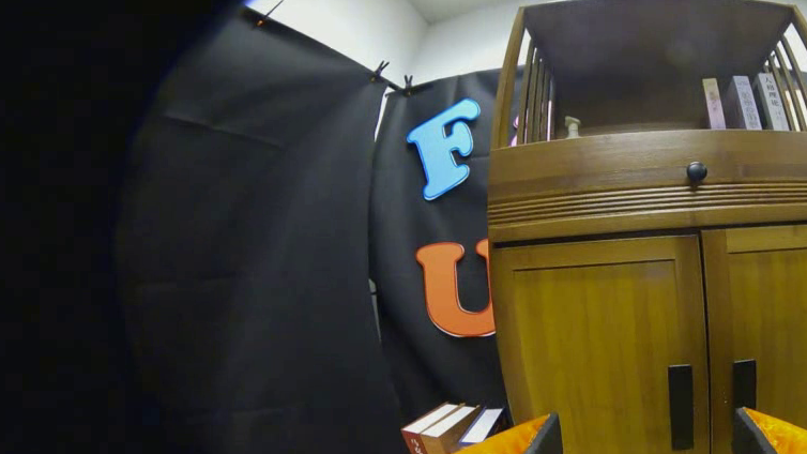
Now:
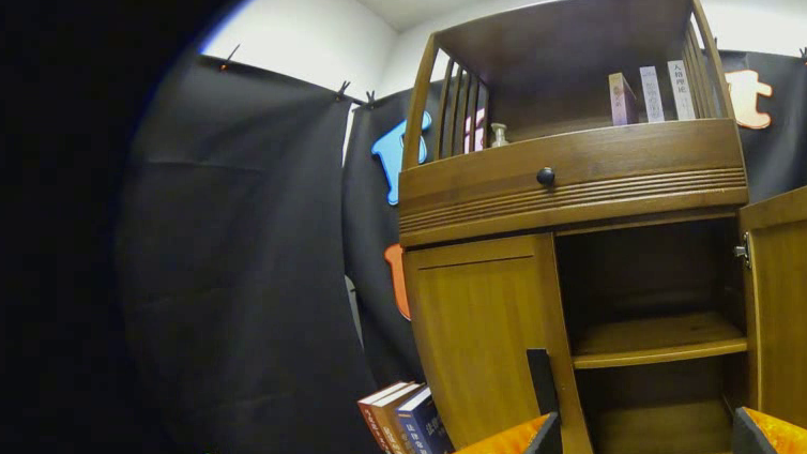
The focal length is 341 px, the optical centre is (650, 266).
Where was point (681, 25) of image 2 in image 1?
[773, 36]
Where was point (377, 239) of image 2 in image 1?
[408, 238]
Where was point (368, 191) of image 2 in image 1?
[401, 183]
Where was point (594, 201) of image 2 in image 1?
[742, 204]
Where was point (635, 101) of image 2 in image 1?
[728, 108]
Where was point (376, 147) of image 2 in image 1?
[412, 136]
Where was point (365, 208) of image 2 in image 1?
[396, 202]
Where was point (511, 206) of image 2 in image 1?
[646, 201]
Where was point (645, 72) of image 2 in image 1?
[739, 80]
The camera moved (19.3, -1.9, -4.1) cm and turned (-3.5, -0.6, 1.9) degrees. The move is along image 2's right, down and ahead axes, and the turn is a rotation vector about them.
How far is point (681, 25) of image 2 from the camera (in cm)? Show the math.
Match in image 1: (773, 36)
Lens distortion: too large to triangulate
Estimated depth ≈ 58.0 cm
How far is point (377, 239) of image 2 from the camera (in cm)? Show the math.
Match in image 1: (408, 238)
Lens distortion: too large to triangulate
Estimated depth ≈ 85.1 cm
